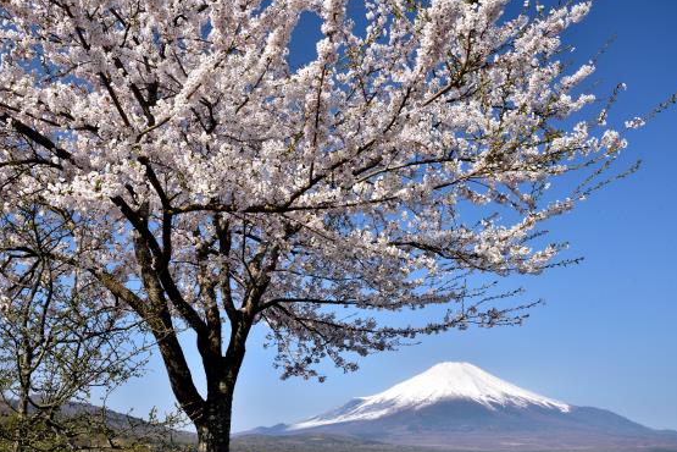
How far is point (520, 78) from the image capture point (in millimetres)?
7211

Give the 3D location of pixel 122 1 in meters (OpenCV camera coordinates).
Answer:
(-2.42, -2.51, 7.00)

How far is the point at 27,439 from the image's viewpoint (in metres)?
5.34

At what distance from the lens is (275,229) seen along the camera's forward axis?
25.3ft

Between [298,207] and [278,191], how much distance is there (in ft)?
0.82

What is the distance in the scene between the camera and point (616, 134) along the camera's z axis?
24.7 ft

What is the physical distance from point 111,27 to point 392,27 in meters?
3.74

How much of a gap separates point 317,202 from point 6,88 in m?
3.11

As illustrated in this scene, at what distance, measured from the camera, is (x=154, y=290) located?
8.23 m

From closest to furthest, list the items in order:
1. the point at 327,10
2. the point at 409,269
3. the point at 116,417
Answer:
the point at 327,10, the point at 116,417, the point at 409,269

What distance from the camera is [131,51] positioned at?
19.0ft

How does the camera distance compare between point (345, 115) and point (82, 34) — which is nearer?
point (82, 34)

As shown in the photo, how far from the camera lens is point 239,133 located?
7.46 metres

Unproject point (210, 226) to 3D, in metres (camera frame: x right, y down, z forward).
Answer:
(-2.02, 0.01, 9.88)

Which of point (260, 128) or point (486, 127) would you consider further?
point (260, 128)

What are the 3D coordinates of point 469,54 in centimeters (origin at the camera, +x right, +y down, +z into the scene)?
(111, -146, 540)

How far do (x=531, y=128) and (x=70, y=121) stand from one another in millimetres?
4629

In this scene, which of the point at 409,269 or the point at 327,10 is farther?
the point at 409,269

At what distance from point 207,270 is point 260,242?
1.31 meters

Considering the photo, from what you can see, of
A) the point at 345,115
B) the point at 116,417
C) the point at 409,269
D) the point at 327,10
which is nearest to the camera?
the point at 327,10

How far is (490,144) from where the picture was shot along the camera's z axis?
604 centimetres

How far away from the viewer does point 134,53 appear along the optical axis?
5.88 meters

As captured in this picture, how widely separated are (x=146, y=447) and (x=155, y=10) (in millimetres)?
4260
